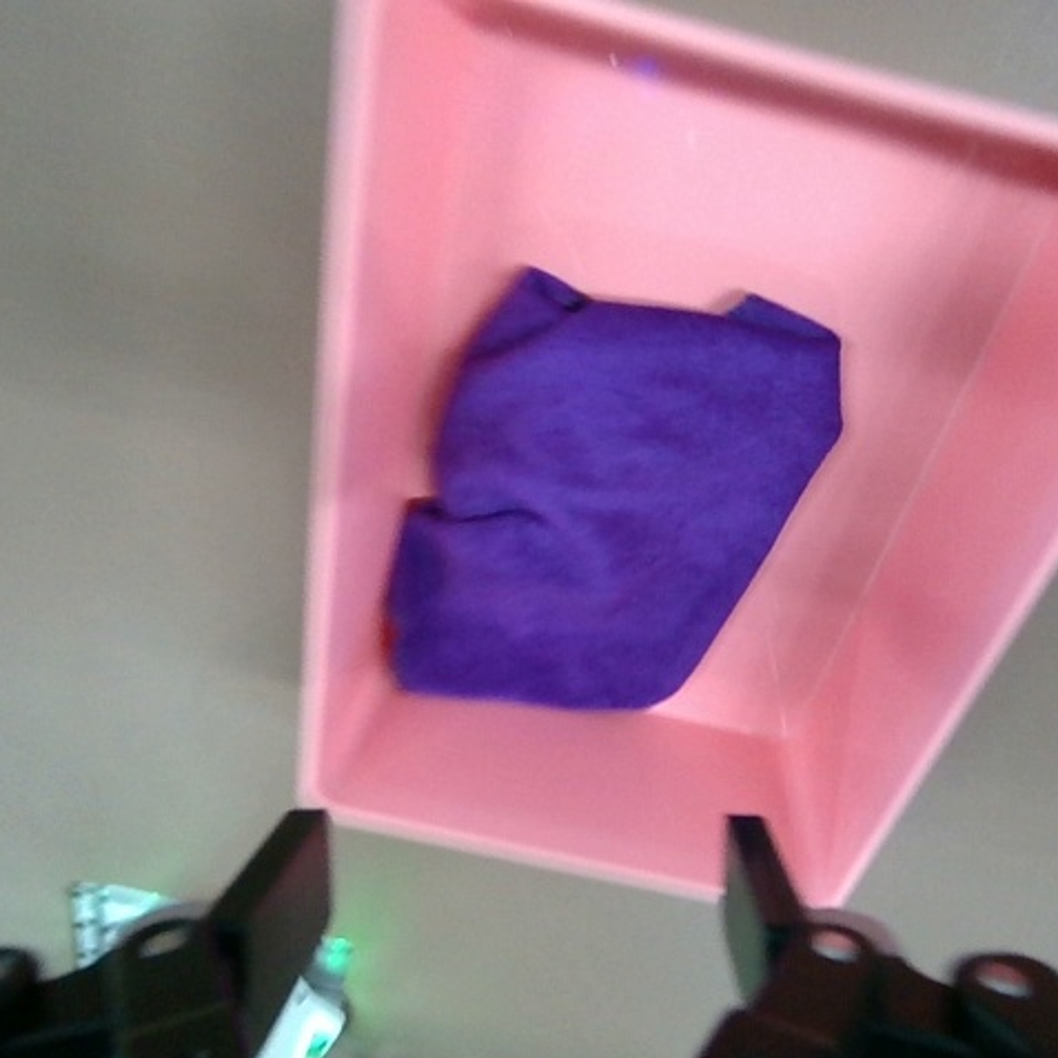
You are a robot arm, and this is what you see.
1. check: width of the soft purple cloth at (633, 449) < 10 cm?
no
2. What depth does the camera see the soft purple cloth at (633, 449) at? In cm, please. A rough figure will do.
36 cm
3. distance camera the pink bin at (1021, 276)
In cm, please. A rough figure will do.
33 cm
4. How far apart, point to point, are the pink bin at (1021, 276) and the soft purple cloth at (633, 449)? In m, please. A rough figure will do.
0.16 m
